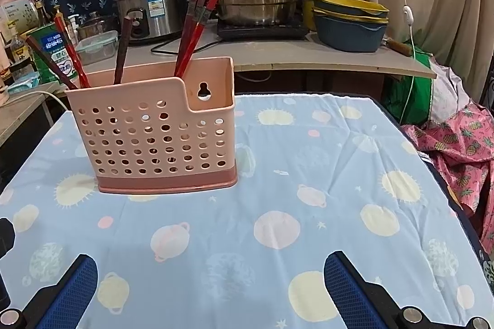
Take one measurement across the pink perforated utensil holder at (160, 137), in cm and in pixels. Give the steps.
Real span ≈ 15.8 cm
Opposite edges: (149, 64), (154, 193)
Apparent span = √((154 − 149)² + (193 − 64)²) = 129 px
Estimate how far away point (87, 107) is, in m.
0.28
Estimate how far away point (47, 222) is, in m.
0.32
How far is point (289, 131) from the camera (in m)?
0.43
